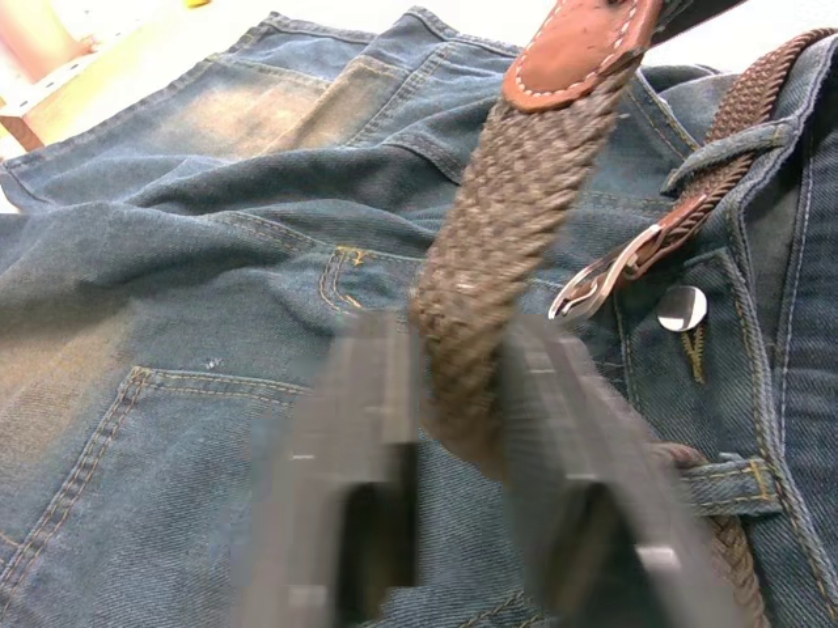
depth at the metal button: 0.175 m
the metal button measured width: 0.016 m
